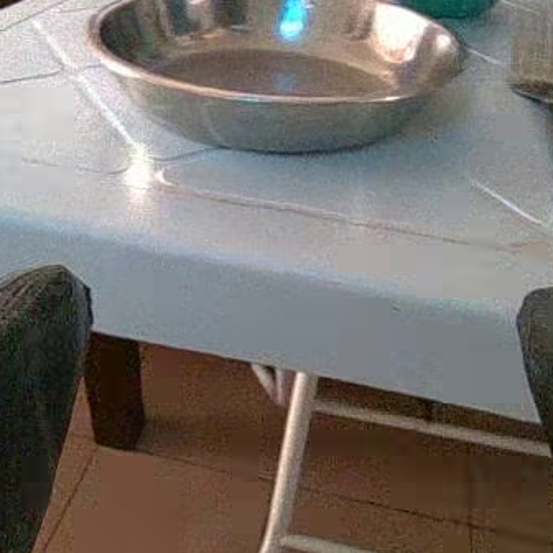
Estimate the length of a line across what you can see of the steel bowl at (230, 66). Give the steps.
Actual size: about 13.0 cm
Edge pixels: (101, 58), (449, 80)
Size in pixels = sqrt((449 - 101)^2 + (80 - 58)^2) = 349 px
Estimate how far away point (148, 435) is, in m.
1.012
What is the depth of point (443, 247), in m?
0.196
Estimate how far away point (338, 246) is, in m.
0.195
